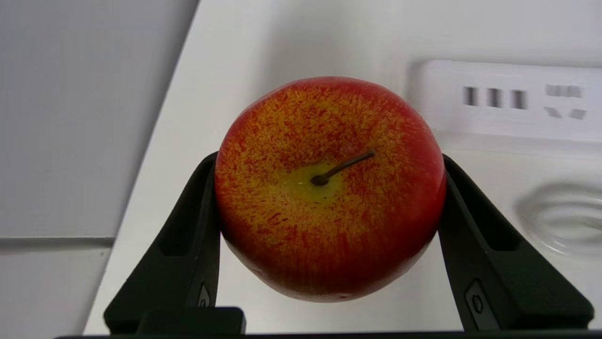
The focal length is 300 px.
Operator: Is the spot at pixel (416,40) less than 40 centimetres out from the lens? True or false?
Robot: true
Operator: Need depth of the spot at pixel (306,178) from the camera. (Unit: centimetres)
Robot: 8.6 centimetres
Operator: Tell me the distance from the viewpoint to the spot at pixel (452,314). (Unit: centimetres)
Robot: 19.2 centimetres
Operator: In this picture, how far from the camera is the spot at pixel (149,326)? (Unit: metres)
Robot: 0.056 metres
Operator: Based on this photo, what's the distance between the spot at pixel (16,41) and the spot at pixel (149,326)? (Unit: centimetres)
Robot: 19.4 centimetres
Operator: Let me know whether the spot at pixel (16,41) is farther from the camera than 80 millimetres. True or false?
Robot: true
